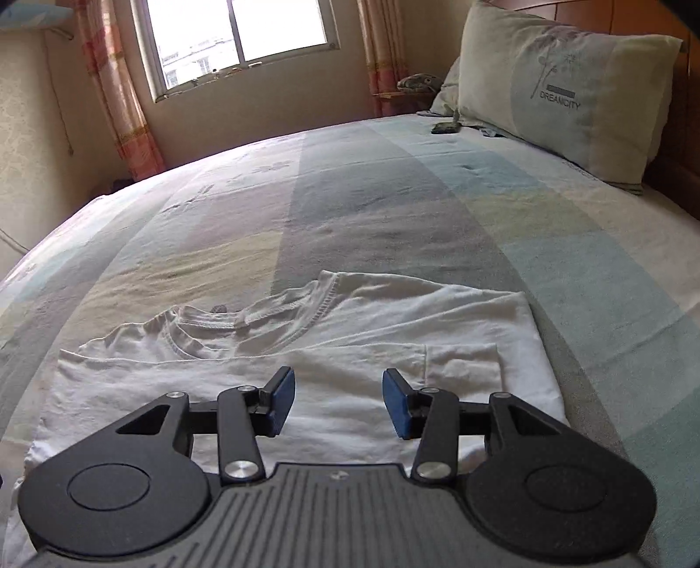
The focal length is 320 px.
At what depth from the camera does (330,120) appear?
2.060 m

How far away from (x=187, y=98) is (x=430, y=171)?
7.347ft

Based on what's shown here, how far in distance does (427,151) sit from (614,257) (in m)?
0.484

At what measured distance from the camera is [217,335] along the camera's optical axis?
0.930 ft

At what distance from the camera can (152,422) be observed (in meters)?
0.072

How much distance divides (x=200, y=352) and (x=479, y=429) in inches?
9.68

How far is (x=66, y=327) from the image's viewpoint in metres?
0.351

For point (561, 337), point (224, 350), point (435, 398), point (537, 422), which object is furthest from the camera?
point (224, 350)

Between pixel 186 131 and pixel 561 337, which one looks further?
pixel 186 131

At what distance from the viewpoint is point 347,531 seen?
4.1 centimetres

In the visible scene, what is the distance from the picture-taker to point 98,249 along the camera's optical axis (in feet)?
1.898

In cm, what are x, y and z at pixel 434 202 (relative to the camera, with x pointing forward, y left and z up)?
(41.5, -12.9, 13.2)

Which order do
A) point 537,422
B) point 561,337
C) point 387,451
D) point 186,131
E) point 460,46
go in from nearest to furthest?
point 537,422 → point 387,451 → point 561,337 → point 460,46 → point 186,131

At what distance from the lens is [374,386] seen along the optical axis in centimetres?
20.8

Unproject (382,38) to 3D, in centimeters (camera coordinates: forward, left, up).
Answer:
(159.2, -28.5, 169.9)

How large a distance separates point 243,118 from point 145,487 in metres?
2.466

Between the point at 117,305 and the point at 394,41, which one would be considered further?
the point at 394,41

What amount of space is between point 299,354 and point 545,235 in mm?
303

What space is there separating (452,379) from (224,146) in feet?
7.963

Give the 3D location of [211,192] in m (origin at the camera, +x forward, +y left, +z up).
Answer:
(0.666, 0.284, 0.241)

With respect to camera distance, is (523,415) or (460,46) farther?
(460,46)

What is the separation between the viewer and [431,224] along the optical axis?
0.372 meters

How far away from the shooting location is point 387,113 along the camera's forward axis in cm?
192.0
